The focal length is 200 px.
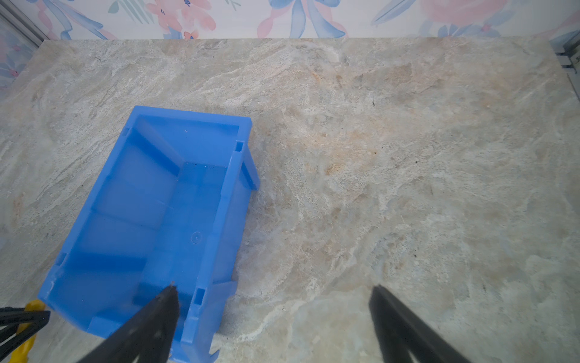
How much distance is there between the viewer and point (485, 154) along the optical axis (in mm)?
302

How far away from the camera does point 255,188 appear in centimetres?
31.0

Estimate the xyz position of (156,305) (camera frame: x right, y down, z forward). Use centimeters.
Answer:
(-4.6, 4.6, 7.9)

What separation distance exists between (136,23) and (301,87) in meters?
0.42

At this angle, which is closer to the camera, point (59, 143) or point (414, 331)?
point (414, 331)

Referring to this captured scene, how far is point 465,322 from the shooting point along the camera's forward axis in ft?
0.77

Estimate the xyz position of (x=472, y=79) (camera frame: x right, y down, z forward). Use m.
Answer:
(0.342, -0.163, 0.351)

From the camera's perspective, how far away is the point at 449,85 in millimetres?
352

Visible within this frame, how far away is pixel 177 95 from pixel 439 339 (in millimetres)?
470

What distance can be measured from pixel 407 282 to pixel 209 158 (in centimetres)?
31.6

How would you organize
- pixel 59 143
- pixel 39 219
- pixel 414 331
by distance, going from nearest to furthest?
pixel 414 331, pixel 39 219, pixel 59 143

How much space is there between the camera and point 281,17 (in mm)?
419

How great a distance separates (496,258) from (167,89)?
585 mm

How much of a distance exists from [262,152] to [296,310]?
0.22 meters

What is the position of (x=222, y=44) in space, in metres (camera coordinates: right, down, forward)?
(-0.118, -0.280, 0.447)

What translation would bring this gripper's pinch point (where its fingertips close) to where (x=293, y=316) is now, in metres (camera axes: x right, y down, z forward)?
(0.024, 0.109, 0.160)

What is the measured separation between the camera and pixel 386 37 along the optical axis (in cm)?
40.6

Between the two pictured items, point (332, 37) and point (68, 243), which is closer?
point (68, 243)

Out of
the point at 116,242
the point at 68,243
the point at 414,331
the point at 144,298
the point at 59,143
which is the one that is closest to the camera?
the point at 414,331

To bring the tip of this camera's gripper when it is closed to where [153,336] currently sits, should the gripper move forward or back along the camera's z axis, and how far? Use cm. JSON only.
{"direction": "back", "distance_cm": 2.0}

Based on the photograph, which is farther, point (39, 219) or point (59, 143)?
point (59, 143)

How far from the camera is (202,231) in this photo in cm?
30.0

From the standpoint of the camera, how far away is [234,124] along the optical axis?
0.753 ft

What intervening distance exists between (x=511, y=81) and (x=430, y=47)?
0.454 feet

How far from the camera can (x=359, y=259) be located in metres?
0.27

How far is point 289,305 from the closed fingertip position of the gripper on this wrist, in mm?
193

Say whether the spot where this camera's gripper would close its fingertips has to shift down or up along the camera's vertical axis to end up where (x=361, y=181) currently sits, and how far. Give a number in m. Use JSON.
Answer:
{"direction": "up", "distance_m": 0.049}
